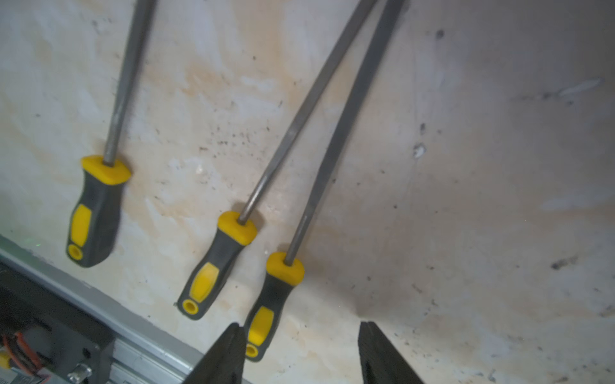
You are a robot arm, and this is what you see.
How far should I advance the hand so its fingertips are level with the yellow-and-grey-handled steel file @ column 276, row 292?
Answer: ~6 mm
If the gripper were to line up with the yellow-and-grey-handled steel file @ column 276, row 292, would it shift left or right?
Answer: left
